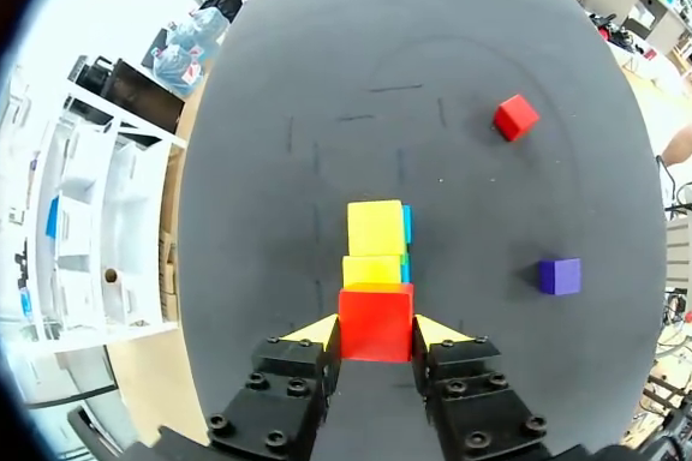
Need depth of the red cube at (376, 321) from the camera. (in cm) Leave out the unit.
9.8
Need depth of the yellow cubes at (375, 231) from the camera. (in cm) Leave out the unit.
13.9
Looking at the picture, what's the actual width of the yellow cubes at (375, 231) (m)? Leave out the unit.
0.032
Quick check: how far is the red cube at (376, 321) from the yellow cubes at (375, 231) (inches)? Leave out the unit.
2.1
